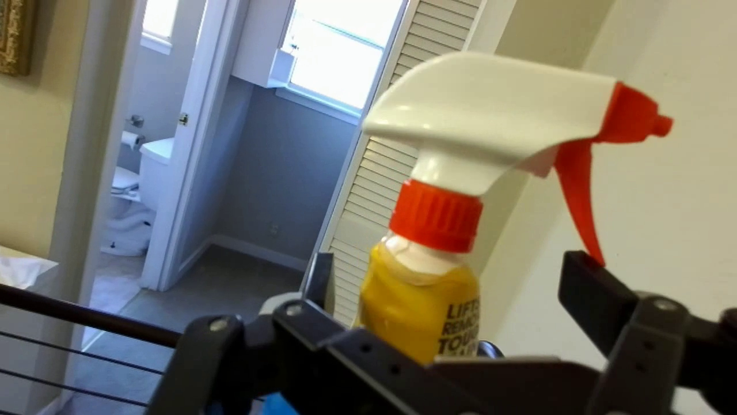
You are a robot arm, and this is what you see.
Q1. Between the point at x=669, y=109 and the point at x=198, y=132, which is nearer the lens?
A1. the point at x=669, y=109

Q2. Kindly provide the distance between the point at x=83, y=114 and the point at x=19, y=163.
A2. 0.6ft

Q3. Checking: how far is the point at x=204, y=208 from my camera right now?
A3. 8.5ft

